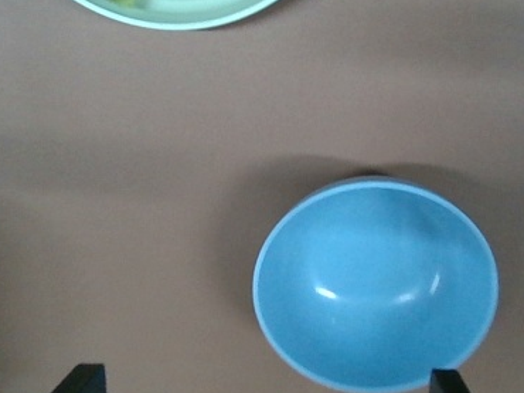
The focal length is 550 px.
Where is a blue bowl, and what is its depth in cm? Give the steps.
Location: (376, 275)
Opposite edges: (294, 368), (455, 208)
Size in pixels = √((455 - 294)² + (368 - 208)²) = 227 px
Real size ≈ 13.4 cm
Depth = focal length · real size / size in pixels = 550 · 13.4 / 227 = 32.5 cm
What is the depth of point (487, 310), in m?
0.305
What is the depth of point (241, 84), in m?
0.321
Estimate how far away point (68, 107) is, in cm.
33.3
